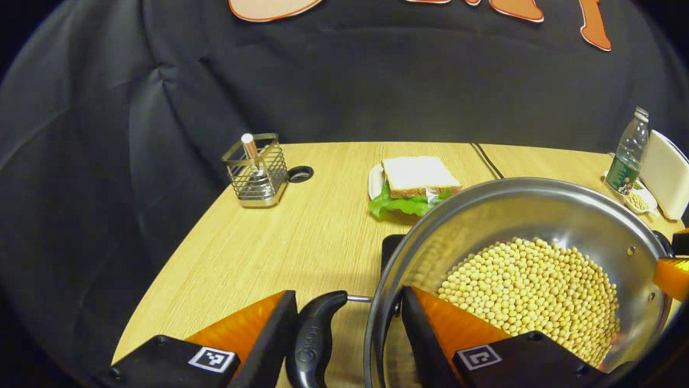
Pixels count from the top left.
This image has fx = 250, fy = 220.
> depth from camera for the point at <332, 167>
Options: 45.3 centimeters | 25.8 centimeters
45.3 centimeters
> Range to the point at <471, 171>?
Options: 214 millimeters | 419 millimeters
419 millimeters
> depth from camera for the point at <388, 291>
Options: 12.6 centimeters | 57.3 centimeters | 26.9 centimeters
12.6 centimeters
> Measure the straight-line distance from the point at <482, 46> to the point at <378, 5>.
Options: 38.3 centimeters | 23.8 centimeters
23.8 centimeters
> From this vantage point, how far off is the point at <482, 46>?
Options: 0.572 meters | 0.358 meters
0.358 meters
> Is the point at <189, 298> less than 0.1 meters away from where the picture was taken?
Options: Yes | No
No
